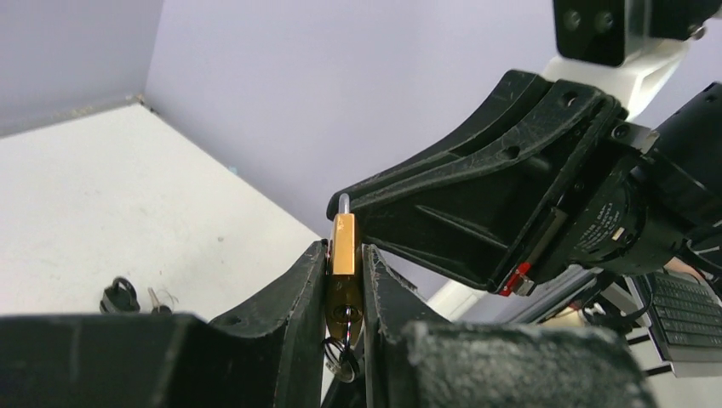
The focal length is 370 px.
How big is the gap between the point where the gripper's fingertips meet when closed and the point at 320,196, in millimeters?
727

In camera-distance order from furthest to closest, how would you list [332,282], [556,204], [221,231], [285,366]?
1. [221,231]
2. [556,204]
3. [332,282]
4. [285,366]

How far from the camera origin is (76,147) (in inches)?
26.70

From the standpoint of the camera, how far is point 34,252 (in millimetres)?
520

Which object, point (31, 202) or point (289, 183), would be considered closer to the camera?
point (31, 202)

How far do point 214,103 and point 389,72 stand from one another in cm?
42.0

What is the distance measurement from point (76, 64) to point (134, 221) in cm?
34.0

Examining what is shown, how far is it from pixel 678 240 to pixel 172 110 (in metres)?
0.976

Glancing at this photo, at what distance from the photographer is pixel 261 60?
0.768 meters

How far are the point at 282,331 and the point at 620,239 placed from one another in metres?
0.186

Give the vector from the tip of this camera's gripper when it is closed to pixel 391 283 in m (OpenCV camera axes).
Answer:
(0.014, 0.003, -0.051)

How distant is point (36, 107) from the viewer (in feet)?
2.233

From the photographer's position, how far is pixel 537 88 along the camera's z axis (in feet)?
0.547

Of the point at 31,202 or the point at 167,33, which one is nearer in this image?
the point at 31,202

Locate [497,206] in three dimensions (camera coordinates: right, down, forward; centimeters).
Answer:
(5.9, -0.1, 15.7)

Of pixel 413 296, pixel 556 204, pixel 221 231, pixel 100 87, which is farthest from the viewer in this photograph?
pixel 100 87

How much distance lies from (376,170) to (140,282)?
1.587ft

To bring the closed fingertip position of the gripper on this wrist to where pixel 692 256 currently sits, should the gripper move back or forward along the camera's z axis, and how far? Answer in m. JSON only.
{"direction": "forward", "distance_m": 0.059}

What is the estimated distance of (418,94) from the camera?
0.699 meters

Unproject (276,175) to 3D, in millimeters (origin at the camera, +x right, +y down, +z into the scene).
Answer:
(-197, -79, 881)

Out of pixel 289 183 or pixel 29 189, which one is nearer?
pixel 29 189

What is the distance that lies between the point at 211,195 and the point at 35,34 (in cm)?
38.3

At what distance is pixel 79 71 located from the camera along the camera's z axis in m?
0.714

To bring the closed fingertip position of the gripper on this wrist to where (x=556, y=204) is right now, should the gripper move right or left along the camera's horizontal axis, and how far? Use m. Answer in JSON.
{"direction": "right", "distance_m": 0.087}

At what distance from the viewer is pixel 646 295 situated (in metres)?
0.578

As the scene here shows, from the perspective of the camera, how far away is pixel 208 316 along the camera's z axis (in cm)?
58.9

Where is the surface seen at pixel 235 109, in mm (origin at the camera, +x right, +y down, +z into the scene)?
(-282, -227, 838)
